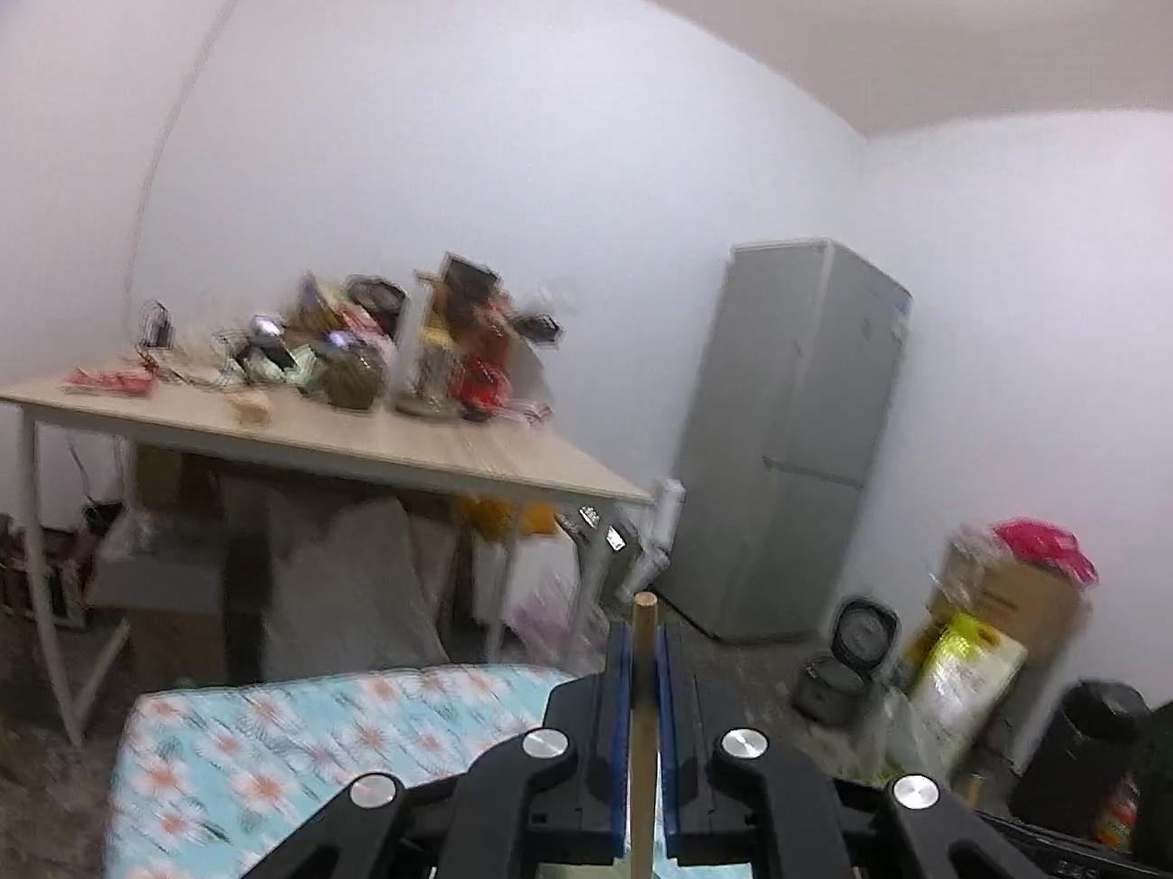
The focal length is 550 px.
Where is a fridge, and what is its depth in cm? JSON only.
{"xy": [808, 338], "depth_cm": 189.6}
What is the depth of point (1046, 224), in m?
1.642
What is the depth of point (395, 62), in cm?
147.7
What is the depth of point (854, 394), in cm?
208.6
